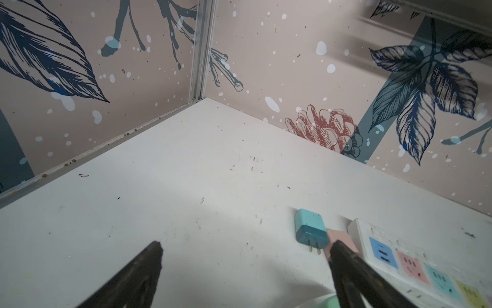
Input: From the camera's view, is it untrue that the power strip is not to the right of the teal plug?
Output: yes
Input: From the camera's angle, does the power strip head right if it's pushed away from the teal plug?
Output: yes
